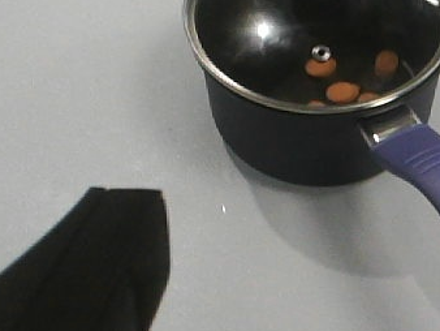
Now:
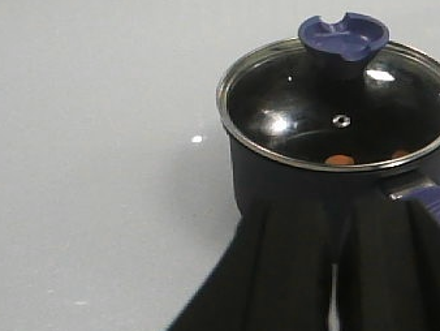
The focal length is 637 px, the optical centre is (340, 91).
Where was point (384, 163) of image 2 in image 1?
[367, 104]
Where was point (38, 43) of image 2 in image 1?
out of view
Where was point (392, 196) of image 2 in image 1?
[375, 137]
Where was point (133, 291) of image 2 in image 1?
hidden
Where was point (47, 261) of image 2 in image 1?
[21, 183]
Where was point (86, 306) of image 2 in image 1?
hidden
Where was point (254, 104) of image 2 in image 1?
[225, 25]
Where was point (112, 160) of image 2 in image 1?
[78, 63]
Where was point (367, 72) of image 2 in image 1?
out of view
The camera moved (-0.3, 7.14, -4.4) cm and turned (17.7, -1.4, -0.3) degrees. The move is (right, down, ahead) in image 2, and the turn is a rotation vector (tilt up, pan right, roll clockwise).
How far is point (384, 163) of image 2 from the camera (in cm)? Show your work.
In image 1: (367, 104)
Lens distortion: small
With the camera's turn undone = (367, 104) rotated by (-17.7, 1.4, 0.3) degrees = (384, 309)
Parallax in y = 309 - 163 = 146 px
Pixels from centre = 309 - 91 = 218 px
Depth = (focal length * move down - pixels from centre * move ahead) / parallax = (637 * 7.14 - 218 * (-4.4)) / 146 = (4548.18 - (-959.2)) / 146 = 5507.38 / 146 = 37.7 cm
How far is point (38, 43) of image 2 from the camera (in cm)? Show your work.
In image 1: out of view, so can't triangulate
Depth by eye: about 68.8 cm
